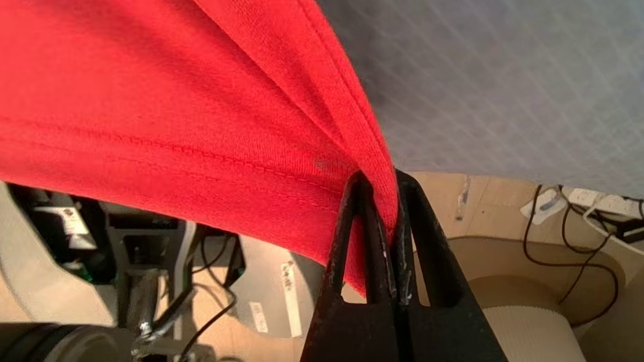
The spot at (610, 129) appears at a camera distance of 12 centimetres.
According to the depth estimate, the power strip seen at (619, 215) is 82 centimetres from the camera.
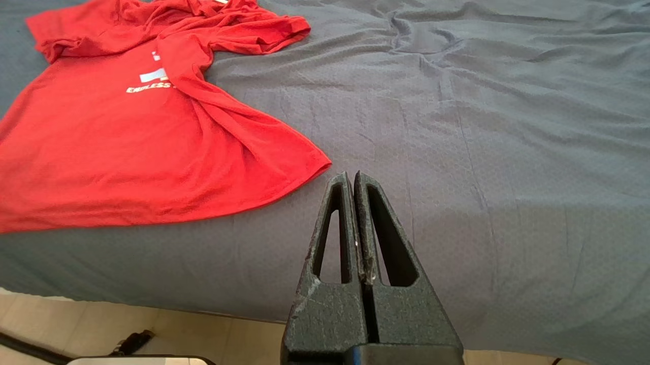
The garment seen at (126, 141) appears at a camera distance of 42 centimetres.
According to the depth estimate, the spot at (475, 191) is 39 centimetres from the camera.
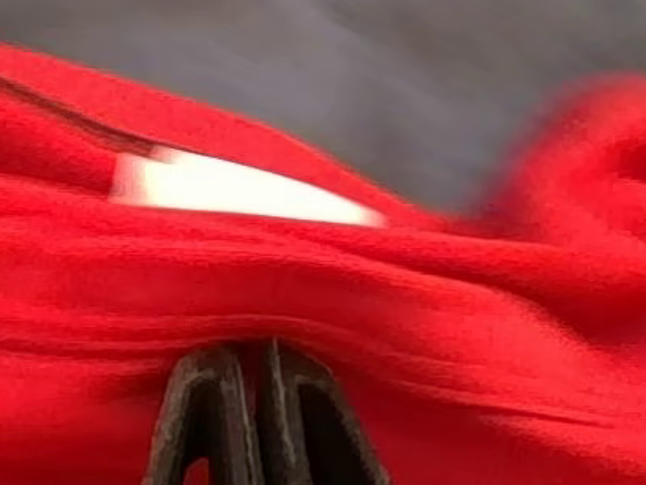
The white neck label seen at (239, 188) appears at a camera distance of 12 centimetres.
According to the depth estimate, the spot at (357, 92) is 16 centimetres from the camera.
